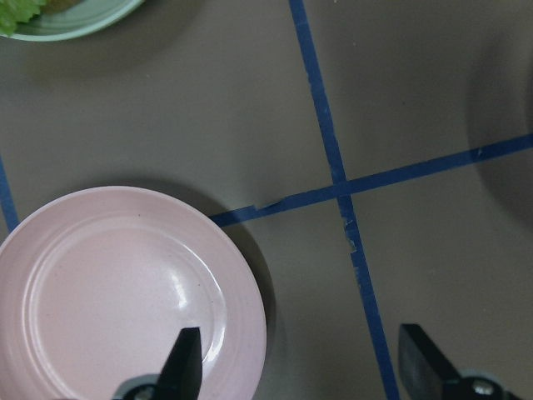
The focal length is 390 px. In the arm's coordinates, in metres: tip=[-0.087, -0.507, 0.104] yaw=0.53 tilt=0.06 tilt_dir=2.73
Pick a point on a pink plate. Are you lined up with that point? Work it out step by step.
Pink plate: pixel (112, 268)
Going straight down, the gripper lands at: (292, 273)
Offset right in the image ≈ -0.130 m
Offset up in the image ≈ 0.004 m
Image right, in the arm's axes = (cos(yaw), sin(yaw)) = (cos(0.53), sin(0.53)) = (0.863, 0.506)
Image up, in the arm's axes = (-sin(yaw), cos(yaw)) = (-0.506, 0.863)
Move = offset right × image right + offset up × image up = -0.130 × (0.863, 0.506) + 0.004 × (-0.506, 0.863) = (-0.114, -0.062) m
Target = tip + move = (-0.087, -0.507) + (-0.114, -0.062) = (-0.201, -0.569) m
Length of the move = √((-0.114)² + (-0.062)²) = 0.130 m
Lined up (within 0.02 m)? 0.130 ≥ 0.02, so no
